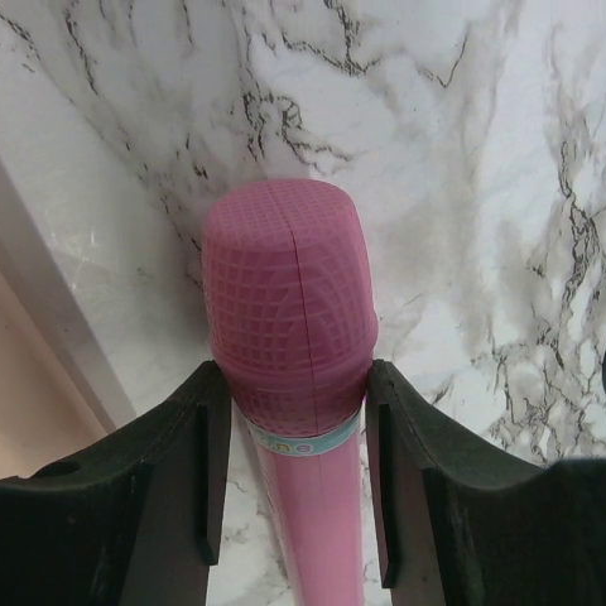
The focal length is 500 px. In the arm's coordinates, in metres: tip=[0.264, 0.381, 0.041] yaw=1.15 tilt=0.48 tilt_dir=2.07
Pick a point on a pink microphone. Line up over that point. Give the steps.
Pink microphone: at (285, 261)
Spot straight below the gripper: (301, 371)
Gap right in the image ≈ -0.009 m
Gap up in the image ≈ 0.047 m
Image right, in the arm's axes = (cos(yaw), sin(yaw)) = (cos(1.15), sin(1.15)) = (0.408, 0.913)
Image up, in the arm's axes = (-sin(yaw), cos(yaw)) = (-0.913, 0.408)
Move = gap right × image right + gap up × image up = -0.009 × (0.408, 0.913) + 0.047 × (-0.913, 0.408) = (-0.047, 0.011) m
Target = tip + move = (0.264, 0.381) + (-0.047, 0.011) = (0.217, 0.392) m
Length of the move = √((-0.047)² + 0.011²) = 0.048 m
Lined up to begin with (within 0.02 m)? 0.048 ≥ 0.02, so no
